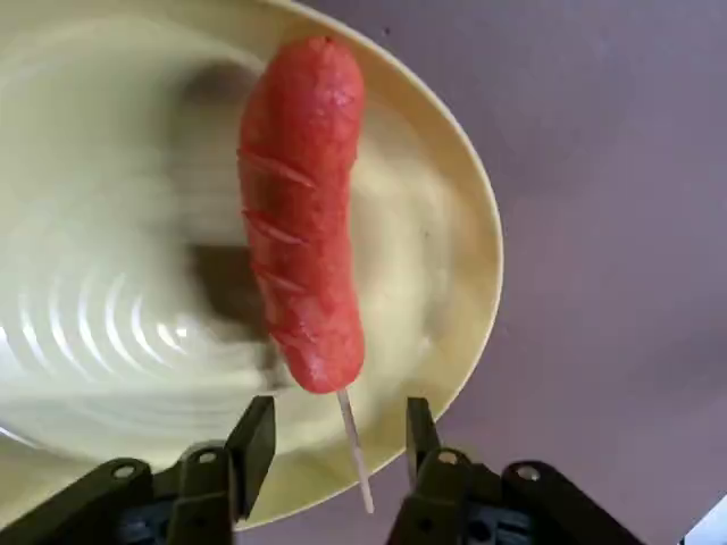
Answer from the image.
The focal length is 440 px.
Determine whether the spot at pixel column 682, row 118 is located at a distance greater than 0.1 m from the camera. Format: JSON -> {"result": true}
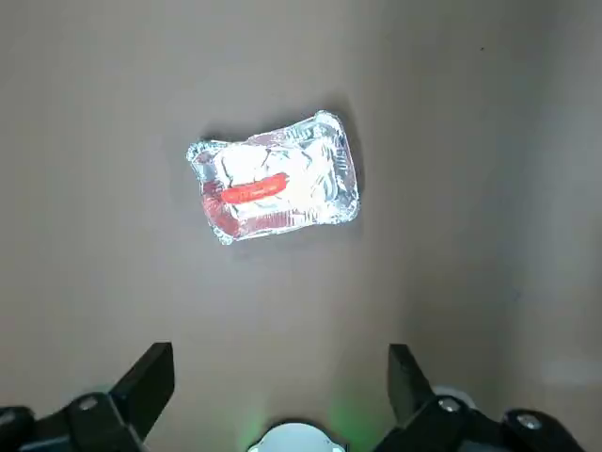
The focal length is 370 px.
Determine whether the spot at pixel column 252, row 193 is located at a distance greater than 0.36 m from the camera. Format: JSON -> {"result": true}
